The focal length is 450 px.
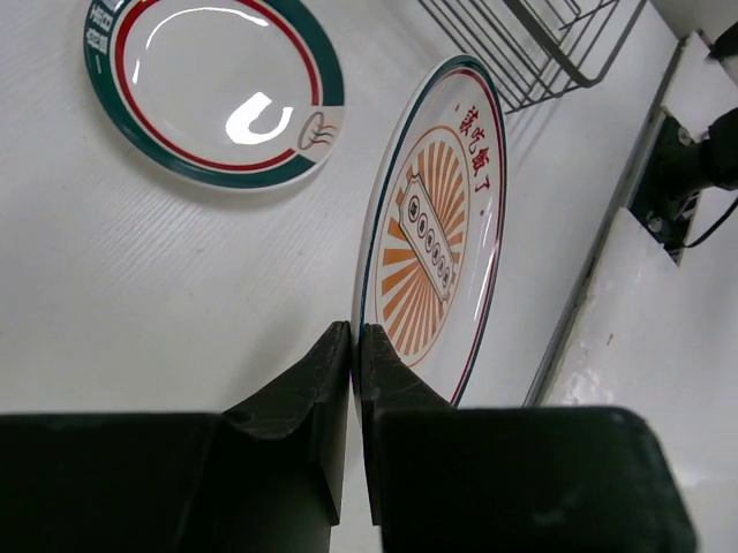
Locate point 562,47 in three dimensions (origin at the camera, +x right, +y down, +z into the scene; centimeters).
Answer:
(24.2, -30.0, 57.0)

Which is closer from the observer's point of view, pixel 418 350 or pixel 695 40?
pixel 418 350

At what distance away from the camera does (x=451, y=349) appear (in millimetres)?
245

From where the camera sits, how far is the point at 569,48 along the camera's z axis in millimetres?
578

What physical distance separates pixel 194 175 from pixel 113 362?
143 mm

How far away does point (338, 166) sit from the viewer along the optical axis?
0.40 metres

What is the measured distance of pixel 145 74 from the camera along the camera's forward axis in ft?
1.10

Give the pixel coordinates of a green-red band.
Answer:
(117,46)

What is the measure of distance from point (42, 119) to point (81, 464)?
1.203 ft

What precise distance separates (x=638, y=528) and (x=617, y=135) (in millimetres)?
689

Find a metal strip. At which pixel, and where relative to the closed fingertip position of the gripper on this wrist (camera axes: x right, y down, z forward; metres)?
(587, 270), offset (0.264, -0.032, 0.390)

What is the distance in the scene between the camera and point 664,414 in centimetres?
55.9

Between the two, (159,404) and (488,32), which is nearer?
(159,404)

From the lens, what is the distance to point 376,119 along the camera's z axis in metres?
0.43

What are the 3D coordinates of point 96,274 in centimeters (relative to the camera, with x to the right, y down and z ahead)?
(-19.0, -0.6, 30.9)

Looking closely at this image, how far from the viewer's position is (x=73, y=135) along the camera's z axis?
314mm

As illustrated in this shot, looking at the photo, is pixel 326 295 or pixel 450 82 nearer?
pixel 450 82

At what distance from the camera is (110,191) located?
319 millimetres

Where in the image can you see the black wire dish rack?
(542, 40)

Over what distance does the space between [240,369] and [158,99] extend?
21.2 centimetres
